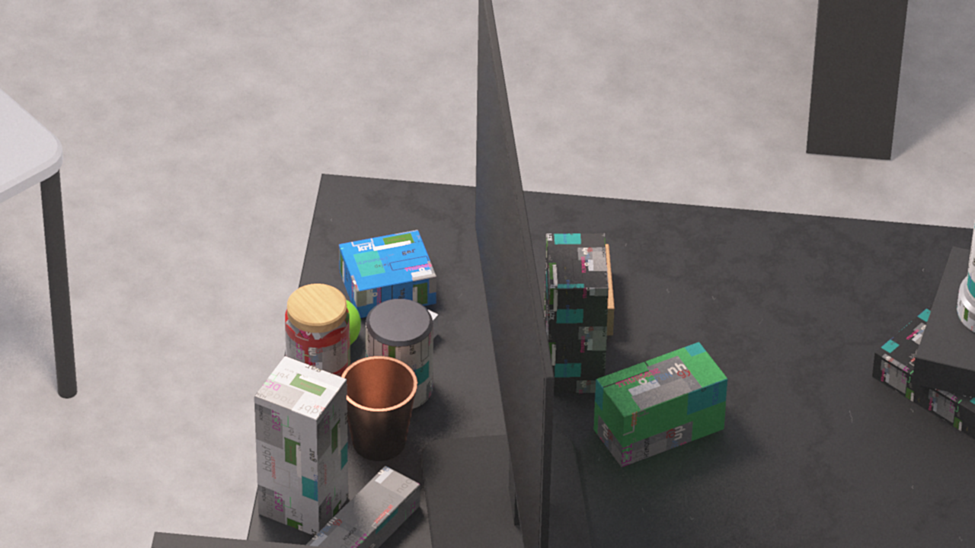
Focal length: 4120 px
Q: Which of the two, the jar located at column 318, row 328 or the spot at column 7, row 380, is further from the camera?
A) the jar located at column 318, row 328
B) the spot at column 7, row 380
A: B
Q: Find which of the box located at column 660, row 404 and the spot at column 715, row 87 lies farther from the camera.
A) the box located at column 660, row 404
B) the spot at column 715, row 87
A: B
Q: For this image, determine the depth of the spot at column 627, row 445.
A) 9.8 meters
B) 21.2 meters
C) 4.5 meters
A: C
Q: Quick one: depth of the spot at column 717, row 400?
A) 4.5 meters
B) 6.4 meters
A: A
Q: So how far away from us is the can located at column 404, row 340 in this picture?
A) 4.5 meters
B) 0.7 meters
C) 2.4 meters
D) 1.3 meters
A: A
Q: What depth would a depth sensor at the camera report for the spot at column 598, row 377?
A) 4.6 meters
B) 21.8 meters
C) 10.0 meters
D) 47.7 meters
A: A
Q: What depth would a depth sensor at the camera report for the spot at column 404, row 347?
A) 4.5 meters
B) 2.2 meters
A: A
